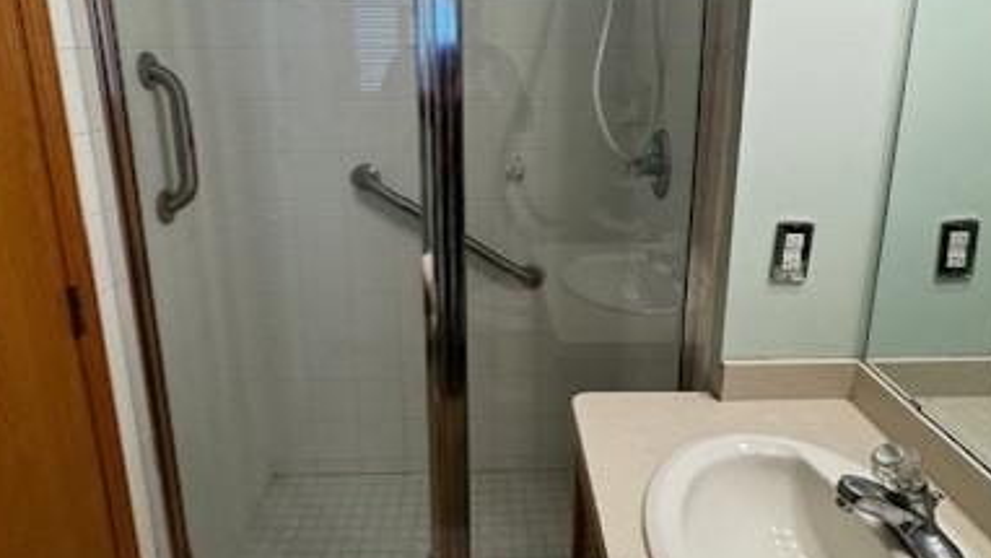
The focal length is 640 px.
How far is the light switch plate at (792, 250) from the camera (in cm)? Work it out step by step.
Edge pixels: (796, 220), (787, 287)
Physical size: about 12.8 cm
Size in pixels = sqrt((796 - 787)^2 + (287 - 220)^2) = 68 px
Distance from the camera = focal length * physical size / size in pixels = 640 * 12.8 / 68 = 120.5 cm
